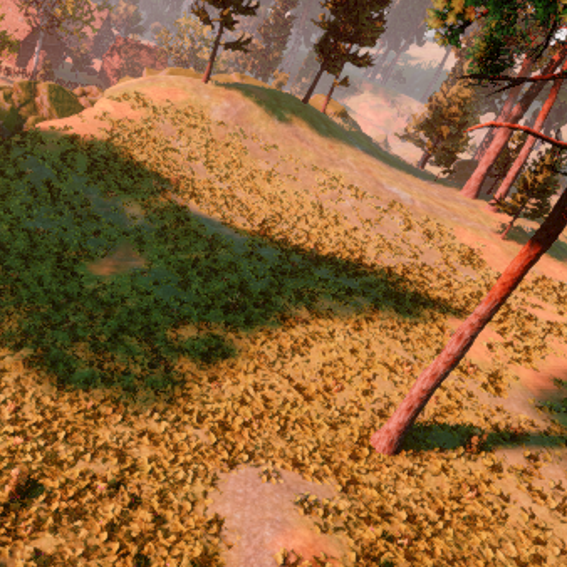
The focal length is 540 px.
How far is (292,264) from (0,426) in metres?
14.9

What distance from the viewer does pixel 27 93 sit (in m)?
30.8

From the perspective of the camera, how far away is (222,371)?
19.4 m

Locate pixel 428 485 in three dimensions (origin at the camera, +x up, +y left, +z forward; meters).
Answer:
(-5.96, -4.16, 16.66)

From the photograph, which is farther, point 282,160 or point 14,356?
point 282,160

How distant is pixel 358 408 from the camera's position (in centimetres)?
1912

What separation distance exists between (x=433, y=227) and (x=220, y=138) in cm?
1586

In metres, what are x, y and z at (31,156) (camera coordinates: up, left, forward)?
(6.82, 13.60, 27.18)

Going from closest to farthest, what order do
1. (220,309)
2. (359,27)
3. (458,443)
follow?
1. (458,443)
2. (220,309)
3. (359,27)

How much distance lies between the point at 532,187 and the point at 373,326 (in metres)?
21.1

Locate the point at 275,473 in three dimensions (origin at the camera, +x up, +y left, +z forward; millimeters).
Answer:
(-5386, 308, 15420)

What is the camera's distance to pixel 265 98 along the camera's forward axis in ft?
137

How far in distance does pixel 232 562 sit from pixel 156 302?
12.1m

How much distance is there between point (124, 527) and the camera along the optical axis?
40.7 feet

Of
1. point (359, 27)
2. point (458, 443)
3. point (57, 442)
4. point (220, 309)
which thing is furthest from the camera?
point (359, 27)

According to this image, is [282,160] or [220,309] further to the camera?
[282,160]

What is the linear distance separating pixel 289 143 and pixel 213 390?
25510 mm

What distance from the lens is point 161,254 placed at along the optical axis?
81.7ft

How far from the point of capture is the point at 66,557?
36.0 feet

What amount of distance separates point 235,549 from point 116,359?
8899 millimetres

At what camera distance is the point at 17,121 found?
29.1 m

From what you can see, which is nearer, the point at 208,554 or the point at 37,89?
the point at 208,554

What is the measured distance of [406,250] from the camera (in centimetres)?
3430
